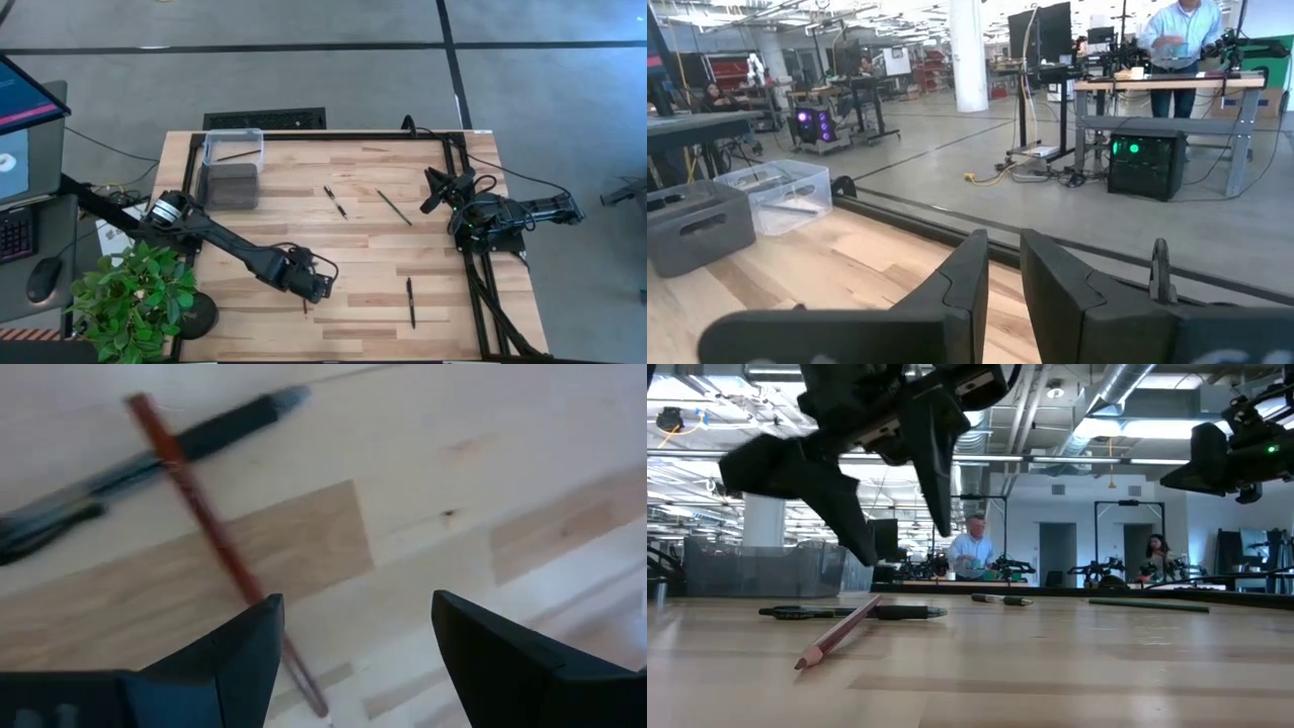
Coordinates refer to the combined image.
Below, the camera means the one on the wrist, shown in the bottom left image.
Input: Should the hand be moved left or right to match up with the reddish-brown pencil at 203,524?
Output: Left
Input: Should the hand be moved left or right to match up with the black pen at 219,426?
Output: Left
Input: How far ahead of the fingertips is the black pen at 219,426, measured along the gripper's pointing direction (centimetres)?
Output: 4.0 cm
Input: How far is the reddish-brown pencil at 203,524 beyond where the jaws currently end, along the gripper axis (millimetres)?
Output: 37 mm
